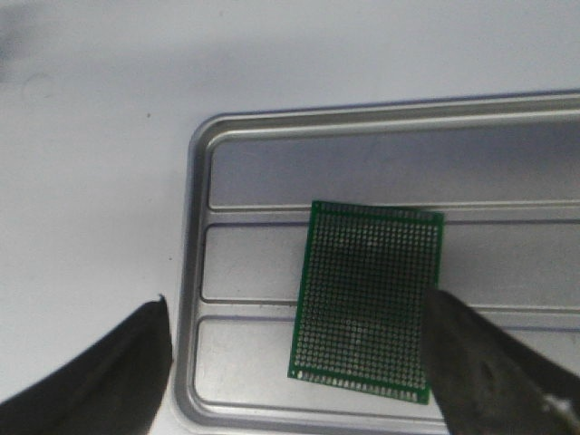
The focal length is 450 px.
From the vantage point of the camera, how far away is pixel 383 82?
0.229 metres

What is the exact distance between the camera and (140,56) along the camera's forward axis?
0.857 ft

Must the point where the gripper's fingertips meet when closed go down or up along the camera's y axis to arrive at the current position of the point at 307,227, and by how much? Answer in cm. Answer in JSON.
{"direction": "up", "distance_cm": 2.2}

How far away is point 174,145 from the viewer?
0.243m

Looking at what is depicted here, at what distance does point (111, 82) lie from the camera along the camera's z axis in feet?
0.855

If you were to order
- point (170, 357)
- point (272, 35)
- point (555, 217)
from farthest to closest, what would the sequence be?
point (272, 35)
point (555, 217)
point (170, 357)

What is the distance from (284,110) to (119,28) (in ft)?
0.399

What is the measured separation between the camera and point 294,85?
23.8 cm

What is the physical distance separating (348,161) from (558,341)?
118 millimetres

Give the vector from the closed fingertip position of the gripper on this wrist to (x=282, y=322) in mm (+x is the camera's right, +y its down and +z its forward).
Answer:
(-5, 22, 91)

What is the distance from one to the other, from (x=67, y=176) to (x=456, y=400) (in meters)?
0.229

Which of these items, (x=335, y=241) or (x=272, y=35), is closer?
(x=335, y=241)

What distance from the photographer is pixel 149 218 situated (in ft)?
0.774

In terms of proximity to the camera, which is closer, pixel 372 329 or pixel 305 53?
pixel 372 329

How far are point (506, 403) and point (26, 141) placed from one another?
0.274 metres

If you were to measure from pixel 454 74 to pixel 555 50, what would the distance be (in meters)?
0.047

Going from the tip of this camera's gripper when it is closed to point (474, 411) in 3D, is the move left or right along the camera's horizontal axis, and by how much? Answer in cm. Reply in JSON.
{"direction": "right", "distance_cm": 3.4}

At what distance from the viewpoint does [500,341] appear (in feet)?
0.284

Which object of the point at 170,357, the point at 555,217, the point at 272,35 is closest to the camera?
the point at 170,357

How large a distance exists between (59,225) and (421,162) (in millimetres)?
193

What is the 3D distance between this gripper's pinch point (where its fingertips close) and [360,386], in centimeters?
9.4

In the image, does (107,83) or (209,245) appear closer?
(209,245)

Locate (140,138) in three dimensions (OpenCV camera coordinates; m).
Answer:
(-0.081, -0.038, 0.248)

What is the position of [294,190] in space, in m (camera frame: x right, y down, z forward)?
(0.003, -0.008, 0.222)

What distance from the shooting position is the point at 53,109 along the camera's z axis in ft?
0.865

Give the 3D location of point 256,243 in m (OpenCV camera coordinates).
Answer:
(-0.015, 0.018, 0.220)

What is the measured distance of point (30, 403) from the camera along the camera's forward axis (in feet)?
0.233
